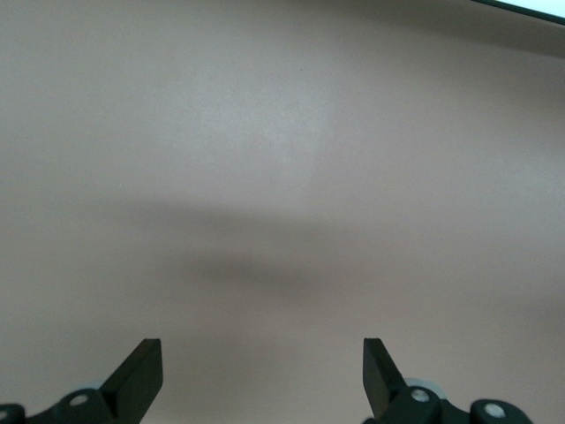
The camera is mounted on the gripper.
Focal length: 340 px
1. I'd like to know the distance between point (208, 253) and point (112, 274). I need it in cm.
14.5
2. Work out how far point (372, 84) is from the camera's viewpoint. I need it in cm.
49.7
3. Where along the depth axis is point (112, 274), counting from the camera in cm?
50.4
4. Could you estimate how far point (210, 364) is from the camera in cm?
54.2
5. If you stretched a string from point (282, 133) straight to point (388, 26), how long would it be in cm?
21.5
6. In this picture, how far from the camera is point (282, 133) in cm?
49.6
7. Depth reading at point (388, 26) in cm?
48.6
